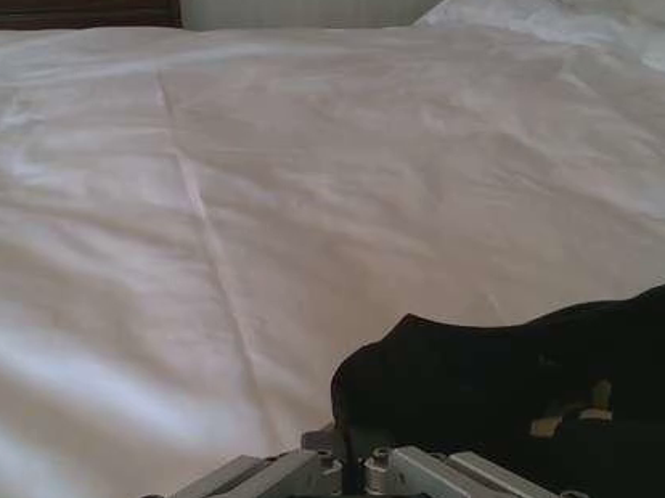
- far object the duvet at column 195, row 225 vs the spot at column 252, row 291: the duvet at column 195, row 225
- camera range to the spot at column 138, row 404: 33.6 centimeters
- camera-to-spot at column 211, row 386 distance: 34.7 centimeters
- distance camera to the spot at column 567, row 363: 29.9 centimeters
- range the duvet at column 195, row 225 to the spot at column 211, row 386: 20.8 centimeters
